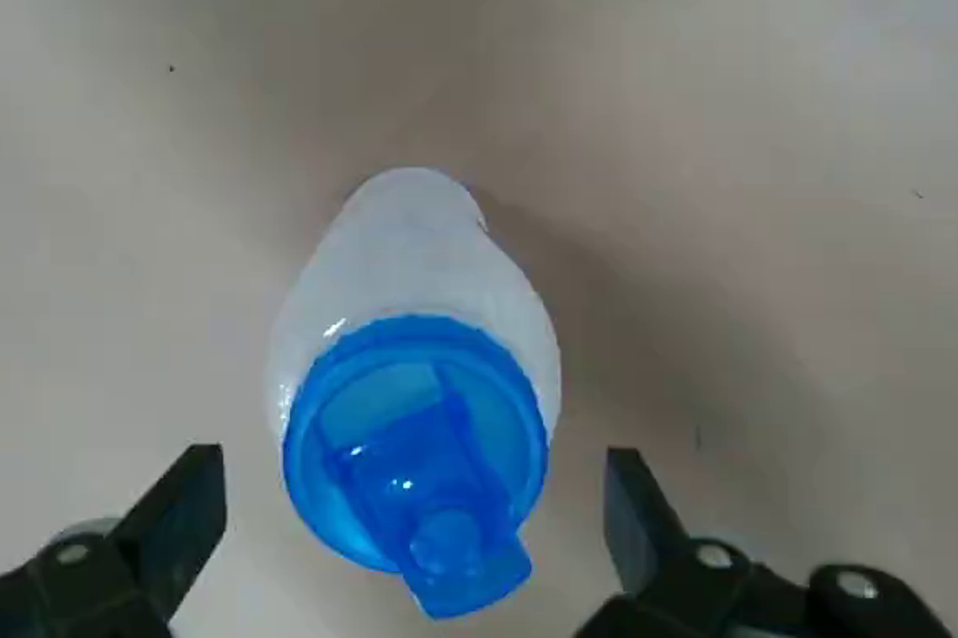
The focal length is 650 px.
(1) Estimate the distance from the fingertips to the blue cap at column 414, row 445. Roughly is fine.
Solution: 2 cm
